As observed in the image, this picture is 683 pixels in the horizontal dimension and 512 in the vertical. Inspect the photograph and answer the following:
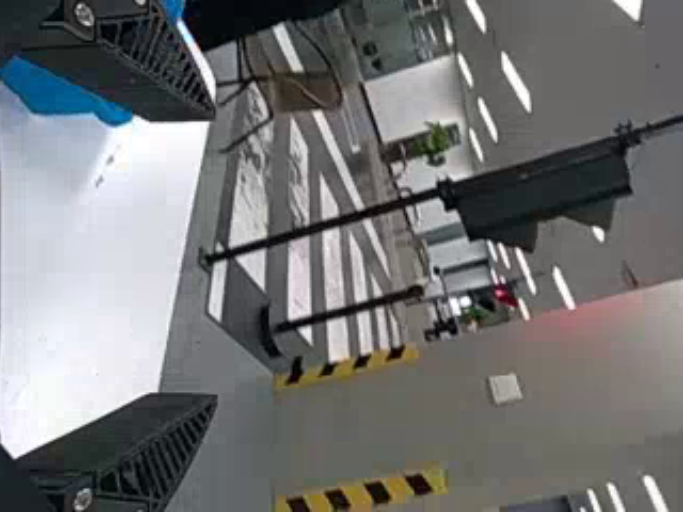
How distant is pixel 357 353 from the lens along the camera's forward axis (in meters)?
4.46

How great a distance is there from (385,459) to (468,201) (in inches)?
48.15

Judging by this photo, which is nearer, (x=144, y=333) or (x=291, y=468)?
(x=144, y=333)

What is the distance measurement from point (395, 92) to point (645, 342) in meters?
6.85

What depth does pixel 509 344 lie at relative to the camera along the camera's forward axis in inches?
86.92

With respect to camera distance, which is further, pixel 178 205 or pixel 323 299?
pixel 323 299

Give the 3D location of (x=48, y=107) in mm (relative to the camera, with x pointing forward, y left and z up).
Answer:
(419, 249, 127)

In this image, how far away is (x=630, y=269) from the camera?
407.2 centimetres

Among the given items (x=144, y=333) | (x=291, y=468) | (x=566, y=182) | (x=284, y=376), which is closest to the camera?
(x=144, y=333)

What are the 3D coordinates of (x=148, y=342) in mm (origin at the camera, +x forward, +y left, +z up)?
(494, 196, -88)

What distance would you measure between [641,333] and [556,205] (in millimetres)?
767

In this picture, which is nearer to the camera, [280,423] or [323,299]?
[280,423]

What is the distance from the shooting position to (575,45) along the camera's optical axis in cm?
392.5

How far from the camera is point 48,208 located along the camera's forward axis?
16.61 inches

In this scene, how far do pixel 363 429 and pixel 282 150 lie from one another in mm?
2475

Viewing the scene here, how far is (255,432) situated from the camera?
7.259ft

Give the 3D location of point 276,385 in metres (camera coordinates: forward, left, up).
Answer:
(2.544, 0.343, -0.696)

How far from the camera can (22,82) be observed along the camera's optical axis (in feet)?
1.32

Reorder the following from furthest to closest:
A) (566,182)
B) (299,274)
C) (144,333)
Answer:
1. (299,274)
2. (566,182)
3. (144,333)

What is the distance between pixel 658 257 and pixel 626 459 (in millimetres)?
2173

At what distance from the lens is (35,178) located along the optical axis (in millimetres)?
418

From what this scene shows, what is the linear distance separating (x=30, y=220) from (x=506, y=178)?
181.4cm

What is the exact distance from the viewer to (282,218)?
342.5cm
